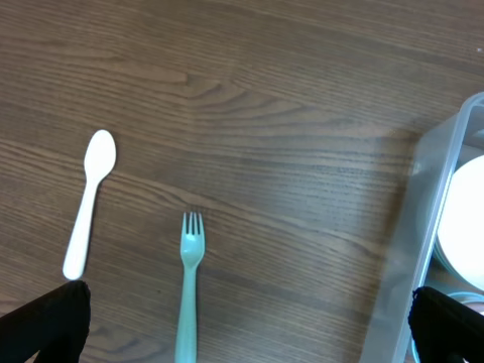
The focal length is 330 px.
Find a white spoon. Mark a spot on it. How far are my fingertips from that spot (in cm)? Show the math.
Where the fingertips would meet: pixel (250, 298), depth ≈ 9.5 cm
White spoon: pixel (101, 151), depth ≈ 34.7 cm
Forward = object depth - fingertip depth = 34.7 - 9.5 = 25.2 cm
Right of the fingertips ≈ -16.1 cm
Down from the fingertips ≈ -6.6 cm
Straight-line distance = √(forward² + right² + down²) = √(25.2² + (-16.1)² + (-6.6)²) = 30.6 cm
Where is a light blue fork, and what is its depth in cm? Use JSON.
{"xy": [193, 237], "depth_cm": 33.7}
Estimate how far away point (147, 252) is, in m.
0.345
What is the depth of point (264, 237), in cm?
34.2
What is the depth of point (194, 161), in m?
0.351
